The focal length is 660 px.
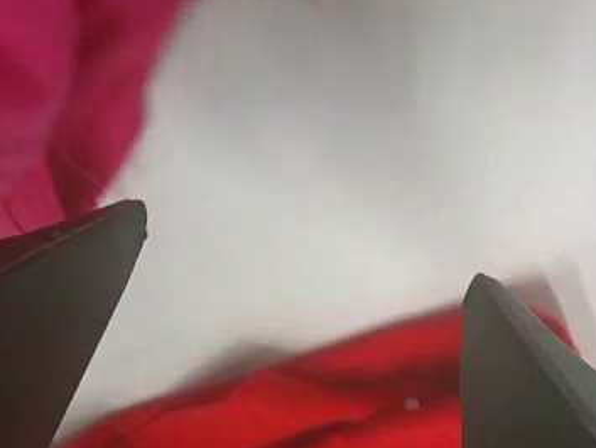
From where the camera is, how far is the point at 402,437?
0.264 m

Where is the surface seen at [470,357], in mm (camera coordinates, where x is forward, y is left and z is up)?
(138, -35, -27)

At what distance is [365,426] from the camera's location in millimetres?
268

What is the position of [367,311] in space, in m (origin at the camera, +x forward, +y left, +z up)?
(0.255, -0.026, -0.033)

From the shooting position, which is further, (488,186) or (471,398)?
(488,186)

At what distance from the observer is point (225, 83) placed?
0.646 feet

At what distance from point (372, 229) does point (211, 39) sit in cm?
8.6

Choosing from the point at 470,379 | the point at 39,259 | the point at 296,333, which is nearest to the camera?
the point at 39,259

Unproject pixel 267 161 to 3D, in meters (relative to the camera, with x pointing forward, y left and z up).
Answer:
(0.214, 0.010, 0.020)

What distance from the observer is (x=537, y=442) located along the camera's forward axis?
9.9 cm

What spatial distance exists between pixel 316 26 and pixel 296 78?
1.7 cm

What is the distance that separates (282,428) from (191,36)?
16.0 cm

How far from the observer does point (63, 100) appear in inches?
7.04

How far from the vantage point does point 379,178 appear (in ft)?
0.724

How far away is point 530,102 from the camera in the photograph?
20.9cm

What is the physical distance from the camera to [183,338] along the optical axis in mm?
255

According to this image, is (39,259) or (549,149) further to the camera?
(549,149)

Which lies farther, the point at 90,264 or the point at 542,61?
the point at 542,61

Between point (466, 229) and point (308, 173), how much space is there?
2.46 inches

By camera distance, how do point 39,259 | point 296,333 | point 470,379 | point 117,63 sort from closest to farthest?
point 39,259 → point 470,379 → point 117,63 → point 296,333

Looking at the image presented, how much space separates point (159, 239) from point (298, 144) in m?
0.057

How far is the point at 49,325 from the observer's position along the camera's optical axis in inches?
4.29

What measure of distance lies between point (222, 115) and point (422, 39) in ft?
0.213
